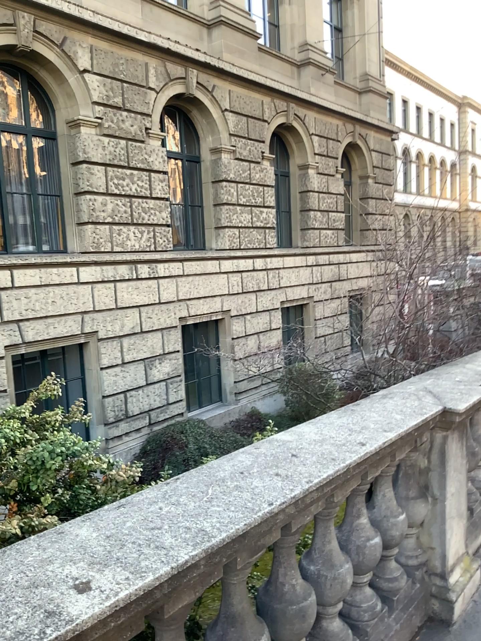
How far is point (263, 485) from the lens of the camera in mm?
1423

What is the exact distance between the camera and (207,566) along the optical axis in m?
1.31

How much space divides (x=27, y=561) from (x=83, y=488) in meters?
1.04

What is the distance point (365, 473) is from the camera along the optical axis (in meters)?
2.09

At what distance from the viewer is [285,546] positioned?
1.68 metres

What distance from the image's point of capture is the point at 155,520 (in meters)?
1.21

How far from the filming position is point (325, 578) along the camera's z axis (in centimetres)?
188

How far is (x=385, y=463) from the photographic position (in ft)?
7.23

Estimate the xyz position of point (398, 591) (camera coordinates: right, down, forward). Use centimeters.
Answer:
(69, 121, 231)

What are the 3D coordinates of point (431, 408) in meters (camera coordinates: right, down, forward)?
(0.75, 0.37, 2.09)

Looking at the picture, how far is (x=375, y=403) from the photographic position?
2.34 meters

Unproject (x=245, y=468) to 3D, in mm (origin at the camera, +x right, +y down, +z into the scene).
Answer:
(18, 449, 1537)

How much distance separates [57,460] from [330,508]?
1.00 m

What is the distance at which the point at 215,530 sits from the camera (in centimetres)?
119

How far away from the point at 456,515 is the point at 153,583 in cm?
199
